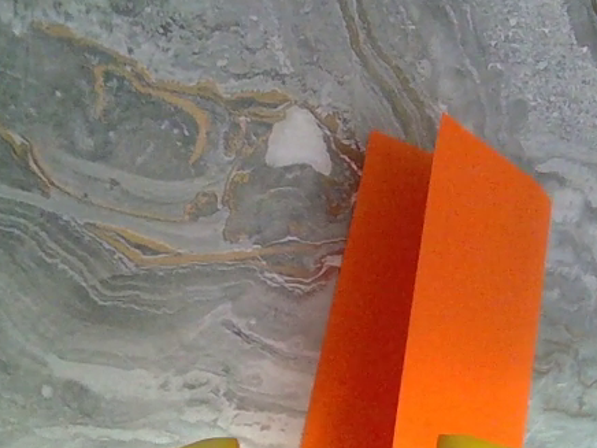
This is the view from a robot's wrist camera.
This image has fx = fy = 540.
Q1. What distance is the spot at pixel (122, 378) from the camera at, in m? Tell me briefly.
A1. Close to 0.132 meters.

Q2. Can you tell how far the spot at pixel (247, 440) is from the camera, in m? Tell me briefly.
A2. About 0.151 meters.

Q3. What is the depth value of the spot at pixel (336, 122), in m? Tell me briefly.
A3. Roughly 0.160 meters.

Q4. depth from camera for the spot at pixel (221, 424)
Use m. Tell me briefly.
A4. 0.147 meters from the camera.

